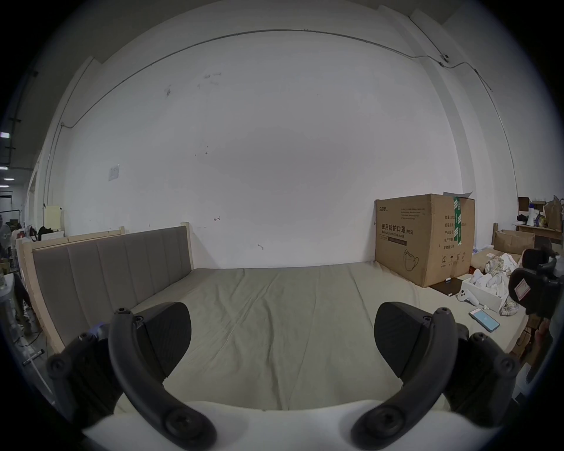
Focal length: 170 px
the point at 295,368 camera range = 337 mm
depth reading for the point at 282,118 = 1178 mm
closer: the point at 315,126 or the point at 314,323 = the point at 314,323
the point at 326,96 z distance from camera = 1151 mm
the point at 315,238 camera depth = 1248 mm
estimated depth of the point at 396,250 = 950 mm
